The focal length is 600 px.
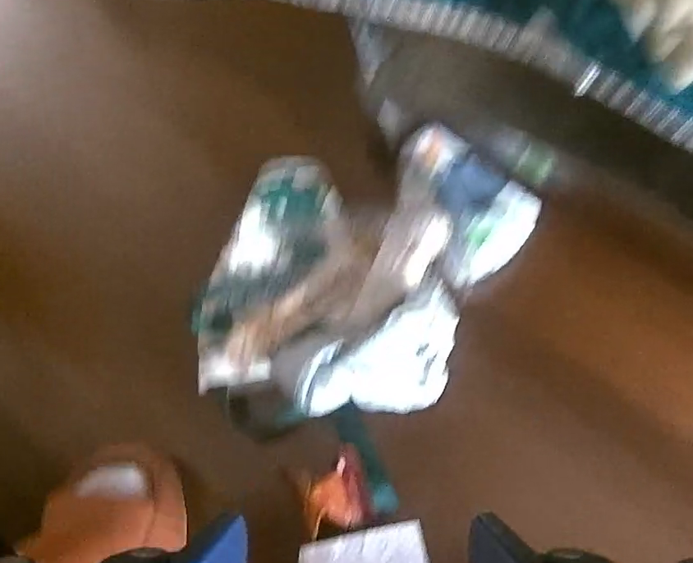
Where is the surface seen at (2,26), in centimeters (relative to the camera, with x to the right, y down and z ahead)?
(-56.0, -44.5, 83.4)

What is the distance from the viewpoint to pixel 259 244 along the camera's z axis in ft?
1.600

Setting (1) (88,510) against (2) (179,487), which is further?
(2) (179,487)

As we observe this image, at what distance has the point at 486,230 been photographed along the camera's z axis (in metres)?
0.439

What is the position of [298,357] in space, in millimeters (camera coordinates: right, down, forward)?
(-34, 53, 425)

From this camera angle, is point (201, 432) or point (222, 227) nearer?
point (201, 432)

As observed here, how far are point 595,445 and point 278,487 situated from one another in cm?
23.0

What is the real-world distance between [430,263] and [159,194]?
0.285 metres

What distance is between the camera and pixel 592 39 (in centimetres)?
23.3

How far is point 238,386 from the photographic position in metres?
0.466

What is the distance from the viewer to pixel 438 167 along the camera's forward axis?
17.89 inches

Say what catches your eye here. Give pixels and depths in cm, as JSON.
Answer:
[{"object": "orange wrapper", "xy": [341, 494], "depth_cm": 41.0}]

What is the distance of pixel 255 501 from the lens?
425mm

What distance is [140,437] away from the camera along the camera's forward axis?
0.468 meters

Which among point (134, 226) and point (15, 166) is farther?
point (15, 166)

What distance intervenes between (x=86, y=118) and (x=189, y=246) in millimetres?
260

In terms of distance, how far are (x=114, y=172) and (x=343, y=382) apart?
0.357 meters

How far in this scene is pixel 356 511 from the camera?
0.405m
